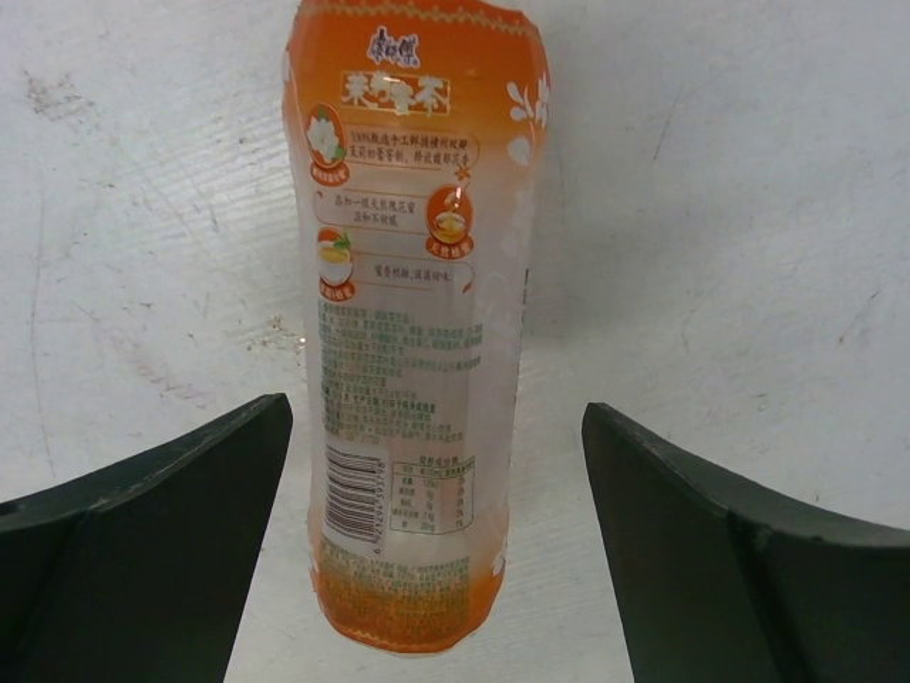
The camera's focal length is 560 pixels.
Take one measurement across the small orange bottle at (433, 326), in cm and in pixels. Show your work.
Real span ≈ 5.5 cm
Edges: (306, 326), (521, 326)
Span in the image = 521 − 306 = 215 px
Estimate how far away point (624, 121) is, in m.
0.172
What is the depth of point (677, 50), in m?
0.165
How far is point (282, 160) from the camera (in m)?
0.174
